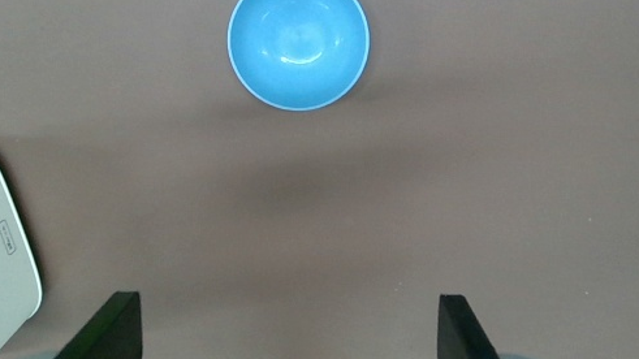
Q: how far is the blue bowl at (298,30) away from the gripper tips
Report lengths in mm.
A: Approximately 376 millimetres.
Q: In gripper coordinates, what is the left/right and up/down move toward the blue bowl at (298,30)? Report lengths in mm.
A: 16 millimetres to the left, then 117 millimetres up.
